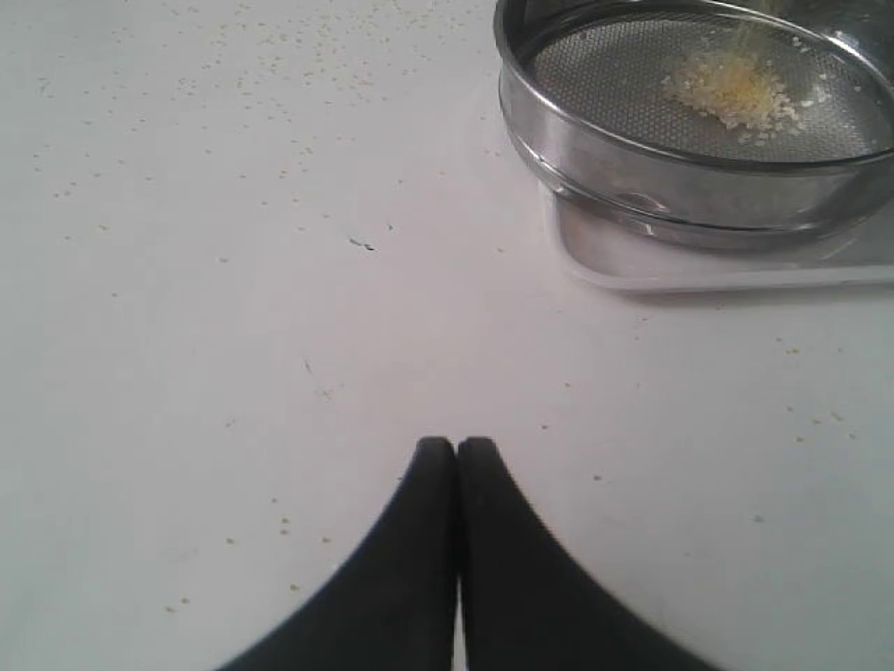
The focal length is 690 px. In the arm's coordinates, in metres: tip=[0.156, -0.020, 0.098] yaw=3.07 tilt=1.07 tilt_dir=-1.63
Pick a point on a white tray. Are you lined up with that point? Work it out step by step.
White tray: pixel (612, 257)
Spot straight below the gripper: (455, 658)
Offset right in the image ≈ 0.071 m
Offset up in the image ≈ 0.162 m
Image right, in the arm's axes = (cos(yaw), sin(yaw)) = (cos(3.07), sin(3.07)) = (-0.997, 0.072)
Image up, in the arm's axes = (-sin(yaw), cos(yaw)) = (-0.072, -0.997)
Move = offset right × image right + offset up × image up = 0.071 × (-0.997, 0.072) + 0.162 × (-0.072, -0.997) = (-0.082, -0.156) m
New position = tip + move = (0.156, -0.020) + (-0.082, -0.156) = (0.074, -0.176) m
Distance to move = √((-0.082)² + (-0.156)²) = 0.176 m
Lined up (within 0.02 m)? 0.176 ≥ 0.02, so no
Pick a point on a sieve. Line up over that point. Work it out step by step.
Sieve: pixel (685, 185)
Spot straight below the gripper: (455, 658)
Offset right in the image ≈ 0.090 m
Offset up in the image ≈ 0.157 m
Image right, in the arm's axes = (cos(yaw), sin(yaw)) = (cos(3.07), sin(3.07)) = (-0.997, 0.072)
Image up, in the arm's axes = (-sin(yaw), cos(yaw)) = (-0.072, -0.997)
Move = offset right × image right + offset up × image up = 0.090 × (-0.997, 0.072) + 0.157 × (-0.072, -0.997) = (-0.101, -0.150) m
New position = tip + move = (0.156, -0.020) + (-0.101, -0.150) = (0.055, -0.170) m
Distance to move = √((-0.101)² + (-0.150)²) = 0.181 m
Lined up already (within 0.02 m)? 0.181 ≥ 0.02, so no
